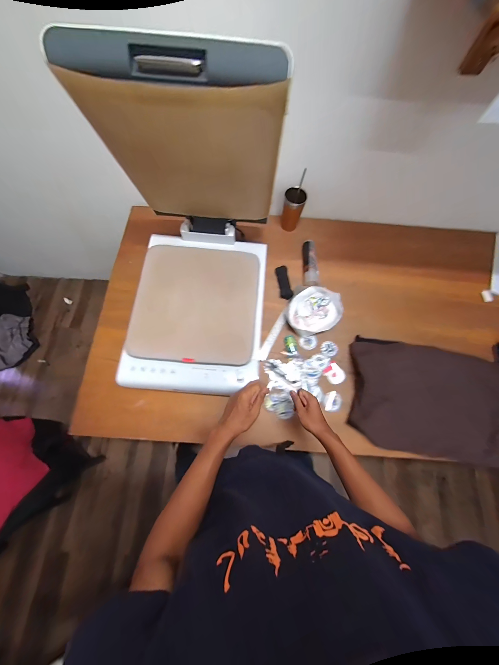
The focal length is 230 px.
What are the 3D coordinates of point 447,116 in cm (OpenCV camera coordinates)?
(61.9, -67.6, 72.3)

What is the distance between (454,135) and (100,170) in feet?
7.031

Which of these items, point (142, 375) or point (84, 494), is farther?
point (84, 494)

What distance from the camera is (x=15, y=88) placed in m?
1.328

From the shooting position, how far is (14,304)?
68.18 inches

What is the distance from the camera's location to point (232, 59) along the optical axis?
0.382 metres

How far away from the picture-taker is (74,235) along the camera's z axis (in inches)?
74.31

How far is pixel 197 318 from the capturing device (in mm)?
725

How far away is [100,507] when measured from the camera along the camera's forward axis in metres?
1.360

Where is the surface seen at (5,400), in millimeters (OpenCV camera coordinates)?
(-1563, 435, 1482)

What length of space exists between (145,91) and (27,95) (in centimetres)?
179.1

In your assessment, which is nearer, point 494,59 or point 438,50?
point 494,59

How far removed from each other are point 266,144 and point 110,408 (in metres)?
0.850

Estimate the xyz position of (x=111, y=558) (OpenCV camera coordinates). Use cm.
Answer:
(-75.9, 124.2, 127.0)

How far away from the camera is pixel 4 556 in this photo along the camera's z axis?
1.167m

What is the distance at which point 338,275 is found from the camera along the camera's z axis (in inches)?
41.94

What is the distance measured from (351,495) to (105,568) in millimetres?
1563

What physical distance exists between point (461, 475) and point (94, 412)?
6.613 feet

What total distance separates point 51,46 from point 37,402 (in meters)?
1.738

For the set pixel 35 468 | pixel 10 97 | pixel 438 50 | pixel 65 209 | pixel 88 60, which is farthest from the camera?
pixel 65 209

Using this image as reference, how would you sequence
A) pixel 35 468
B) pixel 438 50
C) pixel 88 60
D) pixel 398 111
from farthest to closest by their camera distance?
pixel 35 468 > pixel 398 111 > pixel 438 50 > pixel 88 60

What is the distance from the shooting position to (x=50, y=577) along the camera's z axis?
1257 millimetres

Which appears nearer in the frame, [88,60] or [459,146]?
[88,60]
